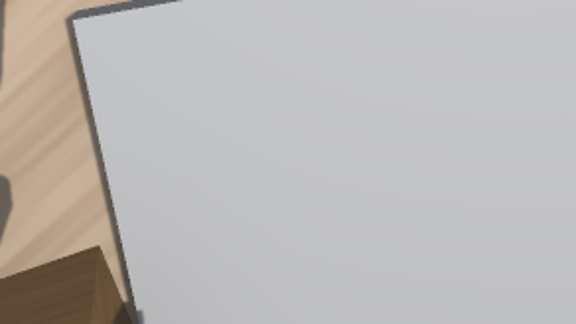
The camera sees the tile at <354, 174> at a depth of 21.9 cm.
The camera sees pixel <296, 240> at a depth of 22.2 cm.
The actual distance between pixel <316, 40> and the tile at <354, 174> is close to 3.1 cm.
Pixel <316, 40> appears at a camera distance of 20.8 cm.
